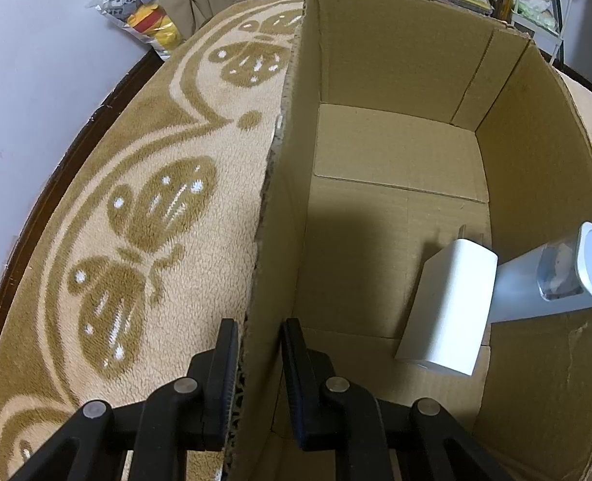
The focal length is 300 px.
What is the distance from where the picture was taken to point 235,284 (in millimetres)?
191

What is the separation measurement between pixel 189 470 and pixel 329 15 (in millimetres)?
294

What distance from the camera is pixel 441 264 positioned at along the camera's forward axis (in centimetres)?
14.3

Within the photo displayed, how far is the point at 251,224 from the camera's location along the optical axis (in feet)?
0.675

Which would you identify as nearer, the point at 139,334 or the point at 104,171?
the point at 139,334

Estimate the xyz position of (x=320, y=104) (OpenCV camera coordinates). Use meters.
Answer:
(0.021, -0.104, 0.212)

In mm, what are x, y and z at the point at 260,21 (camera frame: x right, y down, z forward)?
(-37, -297, 325)

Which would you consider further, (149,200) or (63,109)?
(63,109)

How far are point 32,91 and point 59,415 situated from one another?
947 mm

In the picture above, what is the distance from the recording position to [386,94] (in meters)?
0.194

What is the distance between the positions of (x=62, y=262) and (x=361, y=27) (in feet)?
1.020

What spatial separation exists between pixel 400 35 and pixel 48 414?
1.314 ft

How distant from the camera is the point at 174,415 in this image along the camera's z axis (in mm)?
60

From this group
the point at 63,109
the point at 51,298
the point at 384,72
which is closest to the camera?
the point at 384,72

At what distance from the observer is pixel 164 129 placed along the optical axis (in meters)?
0.261

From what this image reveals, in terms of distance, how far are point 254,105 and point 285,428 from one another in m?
0.253

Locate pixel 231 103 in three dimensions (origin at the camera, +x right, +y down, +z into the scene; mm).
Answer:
(-58, -131, 258)

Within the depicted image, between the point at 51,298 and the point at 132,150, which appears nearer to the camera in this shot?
the point at 51,298

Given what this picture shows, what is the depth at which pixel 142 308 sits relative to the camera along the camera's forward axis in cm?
19.4

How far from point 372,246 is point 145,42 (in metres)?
1.104

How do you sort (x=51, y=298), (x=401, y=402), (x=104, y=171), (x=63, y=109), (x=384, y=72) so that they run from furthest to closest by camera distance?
(x=63, y=109)
(x=104, y=171)
(x=51, y=298)
(x=384, y=72)
(x=401, y=402)

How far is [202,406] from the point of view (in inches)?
2.70

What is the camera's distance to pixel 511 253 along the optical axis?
0.155 metres
